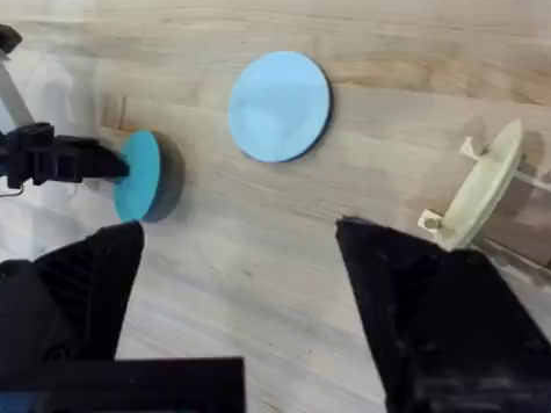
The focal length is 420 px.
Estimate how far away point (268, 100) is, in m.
0.446
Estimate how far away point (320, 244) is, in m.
0.418
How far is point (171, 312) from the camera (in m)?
0.511
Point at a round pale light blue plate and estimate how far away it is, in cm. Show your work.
Location: (280, 99)
Endpoints: (278, 52), (278, 161)
Size in pixels = 161 - 52 = 109 px
Actual size: about 11.3 cm
Depth = focal length * actual size / size in pixels = 420 * 11.3 / 109 = 43.5 cm
